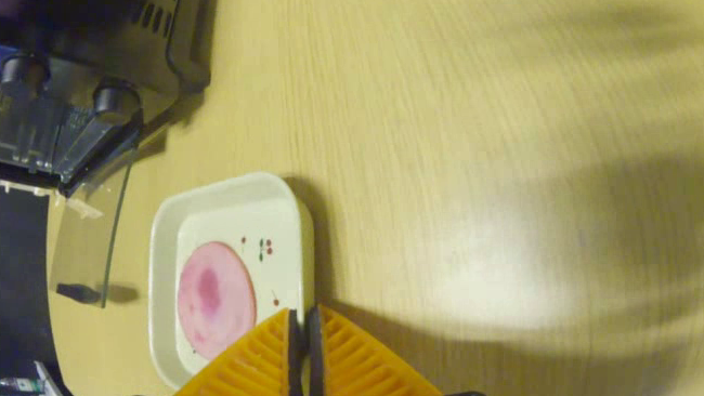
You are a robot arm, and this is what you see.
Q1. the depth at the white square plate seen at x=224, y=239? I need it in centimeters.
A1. 19.1cm.

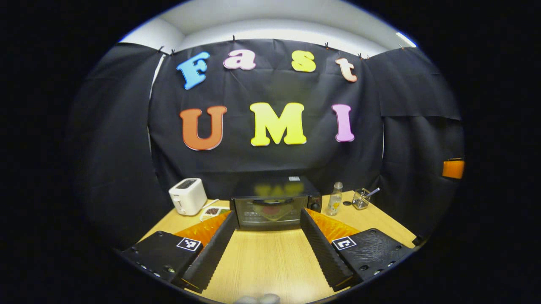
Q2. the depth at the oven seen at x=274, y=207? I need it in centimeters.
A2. 44.0cm.

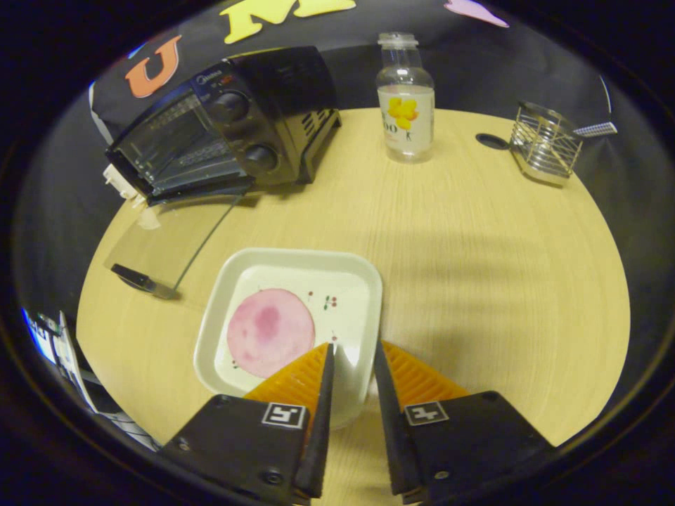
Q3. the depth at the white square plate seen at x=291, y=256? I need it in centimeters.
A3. 18.8cm.

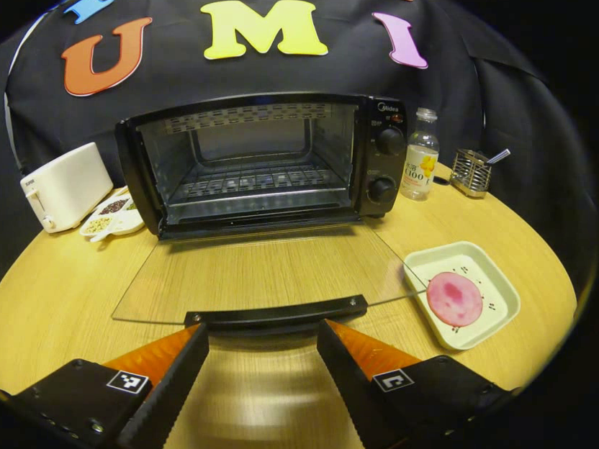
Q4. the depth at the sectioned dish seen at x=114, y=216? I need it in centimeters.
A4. 30.7cm.

